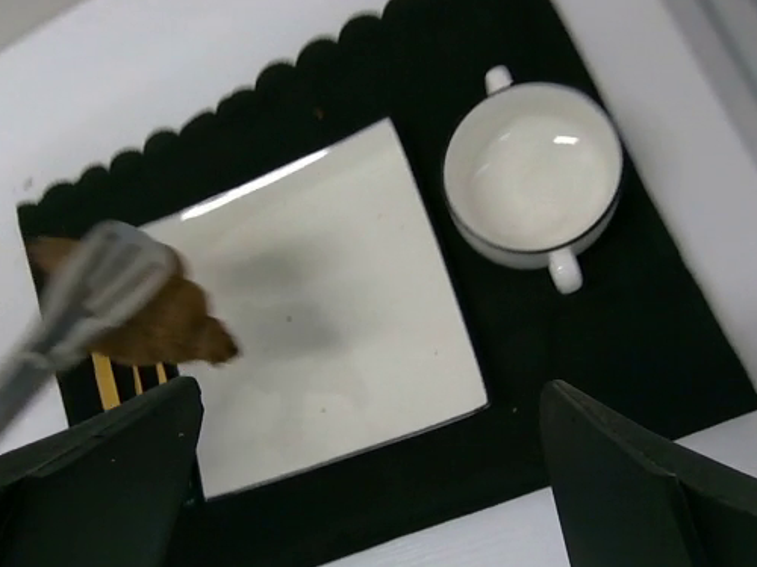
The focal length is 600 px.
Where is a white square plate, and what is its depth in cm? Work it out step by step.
Position in the image: (314, 257)
Edges: (258, 178), (350, 454)
Span in the image = √((350 − 258)² + (454 − 178)²) = 291 px
True span ≈ 21.2 cm
Distance = focal length × true span ÷ span in the image = 600 × 21.2 ÷ 291 = 43.7 cm
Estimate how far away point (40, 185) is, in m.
0.523
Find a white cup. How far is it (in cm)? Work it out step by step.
Position in the image: (533, 159)
Edges: (494, 261), (571, 88)
Span in the image = √((571 − 494)² + (261 − 88)²) = 189 px
True span ≈ 11.3 cm
Distance = focal length × true span ÷ span in the image = 600 × 11.3 ÷ 189 = 35.9 cm
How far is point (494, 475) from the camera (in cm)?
37.7
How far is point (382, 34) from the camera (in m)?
0.449
